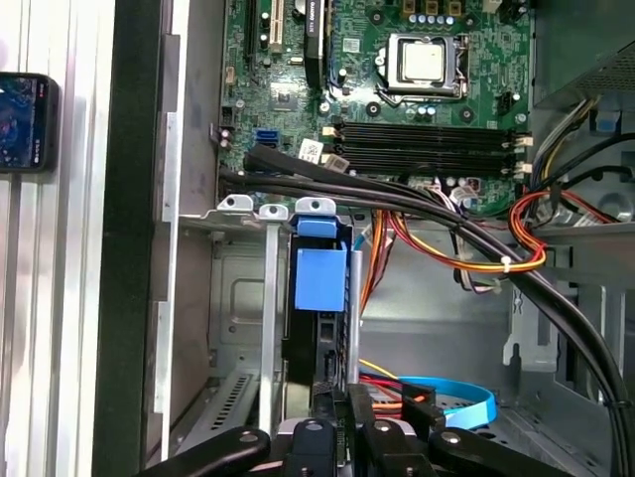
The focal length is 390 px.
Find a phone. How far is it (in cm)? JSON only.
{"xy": [24, 118], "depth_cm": 31.3}
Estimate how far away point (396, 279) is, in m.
0.328
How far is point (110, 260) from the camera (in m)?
0.150
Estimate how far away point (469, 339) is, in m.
0.327
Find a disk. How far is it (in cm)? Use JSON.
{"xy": [316, 343], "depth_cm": 17.3}
